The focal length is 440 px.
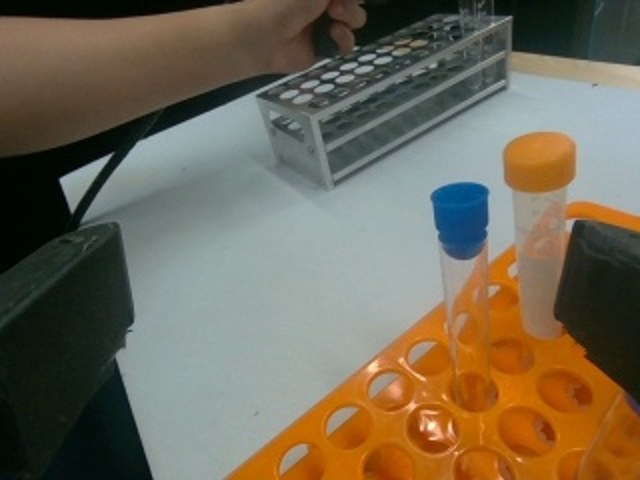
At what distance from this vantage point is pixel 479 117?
0.433 m

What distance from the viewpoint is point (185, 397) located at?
0.836 feet

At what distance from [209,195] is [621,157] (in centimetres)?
35.9

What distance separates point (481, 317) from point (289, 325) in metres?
0.155

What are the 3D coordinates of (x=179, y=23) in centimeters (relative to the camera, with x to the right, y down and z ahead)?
(-10.9, -16.8, 33.2)

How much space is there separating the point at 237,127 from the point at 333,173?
22.3 centimetres

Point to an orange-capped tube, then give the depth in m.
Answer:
(537, 235), 0.150 m

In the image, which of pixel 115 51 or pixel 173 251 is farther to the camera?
pixel 173 251

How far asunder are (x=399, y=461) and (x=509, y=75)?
42.5 centimetres

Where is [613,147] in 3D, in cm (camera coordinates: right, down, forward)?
(23.4, -7.4, 34.9)

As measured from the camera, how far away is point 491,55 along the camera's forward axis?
1.438 feet

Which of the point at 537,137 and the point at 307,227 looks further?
the point at 307,227

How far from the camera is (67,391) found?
68 mm

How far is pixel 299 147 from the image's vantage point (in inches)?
15.66

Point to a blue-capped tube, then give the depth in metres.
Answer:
[463, 291], 0.141 metres

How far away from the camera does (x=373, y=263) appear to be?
307mm

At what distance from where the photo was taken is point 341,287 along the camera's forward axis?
29.6cm

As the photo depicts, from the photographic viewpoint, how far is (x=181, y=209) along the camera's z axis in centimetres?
43.0
